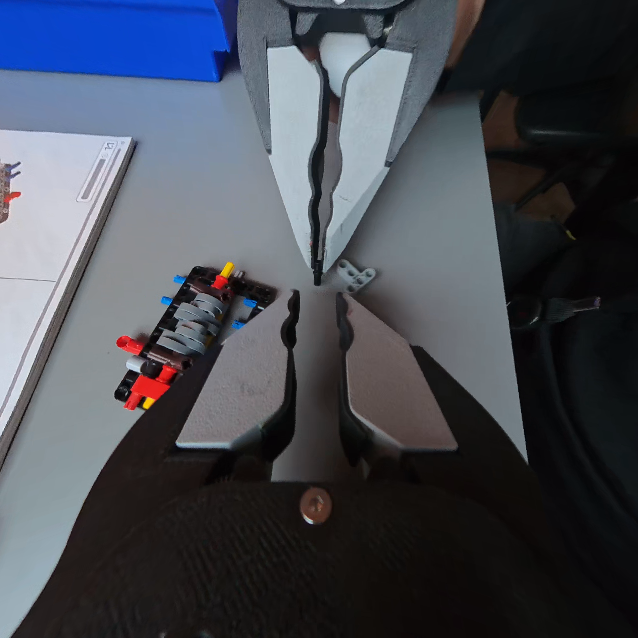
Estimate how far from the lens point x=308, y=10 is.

10.9 centimeters

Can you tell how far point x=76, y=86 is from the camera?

24.5 centimeters

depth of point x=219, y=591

4.0 centimeters

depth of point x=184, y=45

22.3 centimeters

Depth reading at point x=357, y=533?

4.6 centimeters

